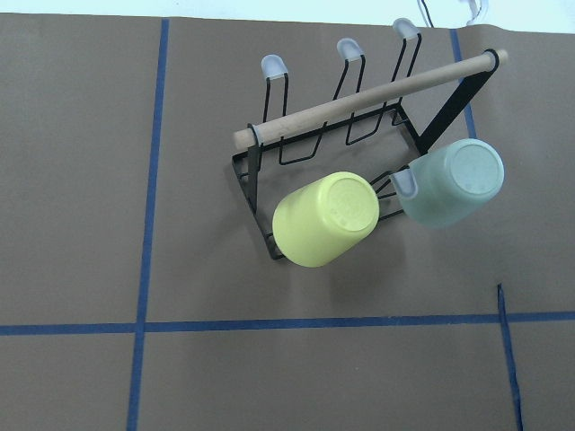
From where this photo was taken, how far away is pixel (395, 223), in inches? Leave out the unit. 19.7
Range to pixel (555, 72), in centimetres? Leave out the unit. 59.2
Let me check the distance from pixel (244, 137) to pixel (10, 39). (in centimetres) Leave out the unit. 42.0
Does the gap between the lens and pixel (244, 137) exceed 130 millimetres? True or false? True
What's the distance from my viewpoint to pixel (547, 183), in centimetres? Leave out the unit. 53.7
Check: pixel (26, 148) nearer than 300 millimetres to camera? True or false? False
